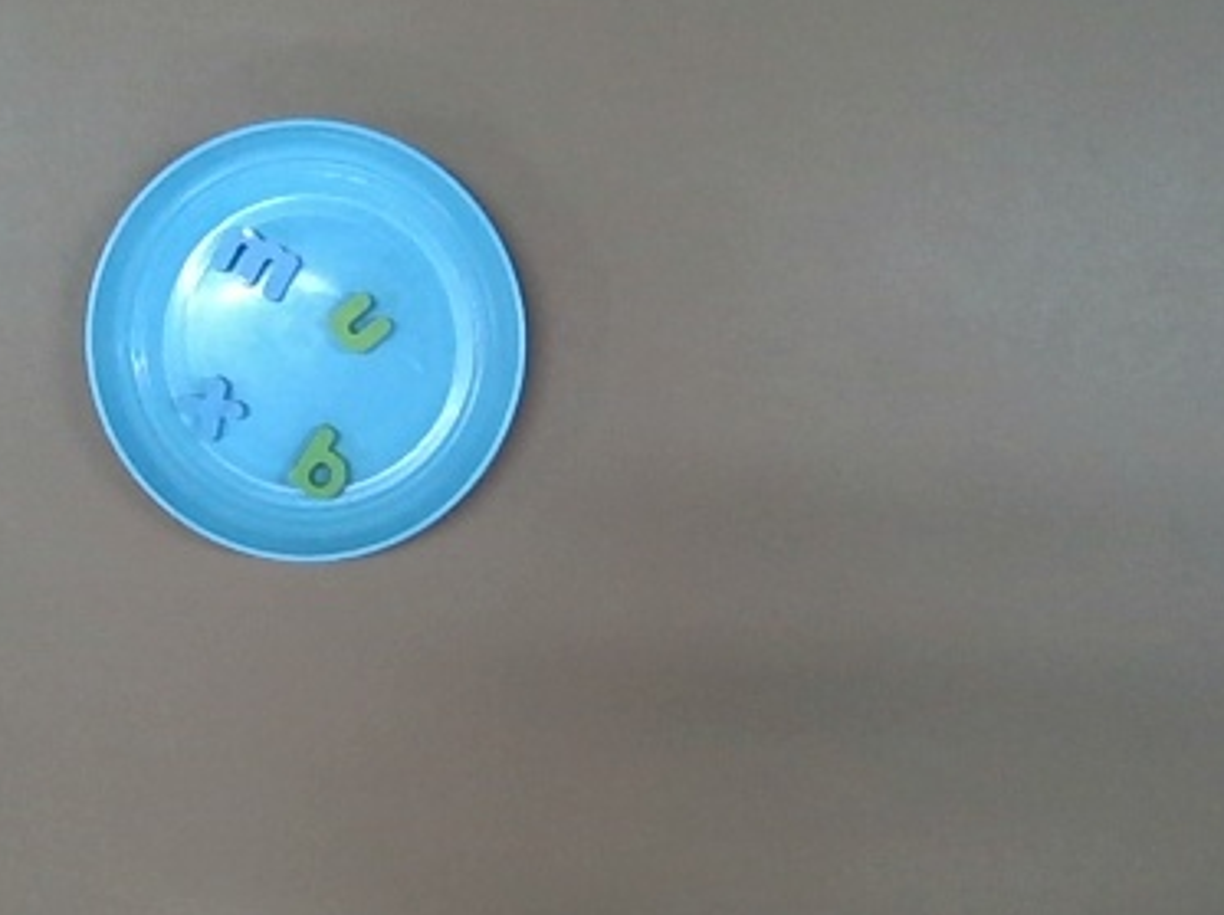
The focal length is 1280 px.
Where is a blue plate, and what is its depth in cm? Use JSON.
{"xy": [306, 339], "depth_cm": 59.7}
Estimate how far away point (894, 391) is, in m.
0.612
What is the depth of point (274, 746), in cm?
63.1
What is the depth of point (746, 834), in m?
0.642
